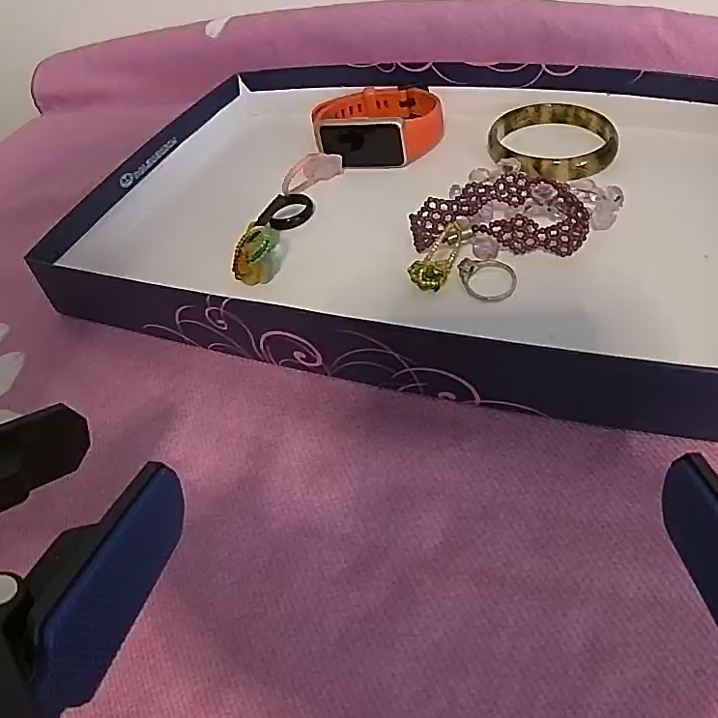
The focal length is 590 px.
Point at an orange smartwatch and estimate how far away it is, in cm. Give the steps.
Pixel: (376, 128)
Edges: (313, 127), (443, 127)
Size in pixels = 443 - 313 = 130 px
Actual size ~ 6.2 cm
Depth = focal length * actual size / size in pixels = 590 * 6.2 / 130 = 28.1 cm
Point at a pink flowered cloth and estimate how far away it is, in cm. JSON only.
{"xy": [424, 646], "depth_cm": 12.4}
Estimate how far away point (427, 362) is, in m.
0.17
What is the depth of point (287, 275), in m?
0.23
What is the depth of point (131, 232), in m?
0.27
